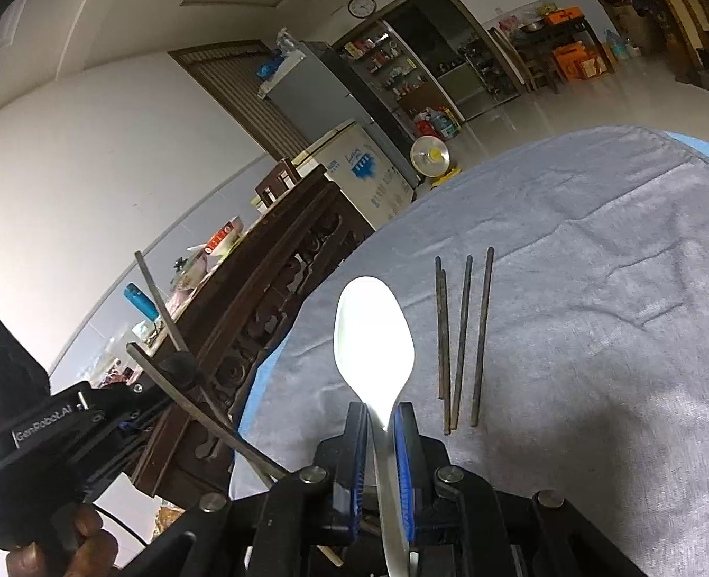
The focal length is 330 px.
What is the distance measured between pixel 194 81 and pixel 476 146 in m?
2.709

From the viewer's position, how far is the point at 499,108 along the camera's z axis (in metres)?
3.536

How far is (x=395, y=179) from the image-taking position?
2.589 m

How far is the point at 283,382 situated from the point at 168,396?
38.7cm

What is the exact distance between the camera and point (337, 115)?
8.820ft

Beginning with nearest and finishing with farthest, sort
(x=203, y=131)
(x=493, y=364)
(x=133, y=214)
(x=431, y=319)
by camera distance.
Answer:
(x=493, y=364)
(x=431, y=319)
(x=133, y=214)
(x=203, y=131)

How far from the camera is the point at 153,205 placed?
157.2cm

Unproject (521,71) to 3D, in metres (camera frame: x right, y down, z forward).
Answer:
(2.082, -2.939, 3.149)

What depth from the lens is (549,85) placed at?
290.1cm

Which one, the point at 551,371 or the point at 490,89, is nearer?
the point at 551,371

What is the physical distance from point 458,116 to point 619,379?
457.2cm

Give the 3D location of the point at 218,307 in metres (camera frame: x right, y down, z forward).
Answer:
(-0.268, 0.031, 0.597)

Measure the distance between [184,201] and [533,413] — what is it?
203.5cm

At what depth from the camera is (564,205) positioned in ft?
1.161

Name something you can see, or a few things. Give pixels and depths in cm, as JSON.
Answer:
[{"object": "white spoon", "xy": [374, 335], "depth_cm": 13.2}]

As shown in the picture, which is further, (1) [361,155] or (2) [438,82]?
(2) [438,82]

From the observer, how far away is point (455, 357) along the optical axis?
0.311 m

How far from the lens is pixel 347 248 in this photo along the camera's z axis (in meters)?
1.003
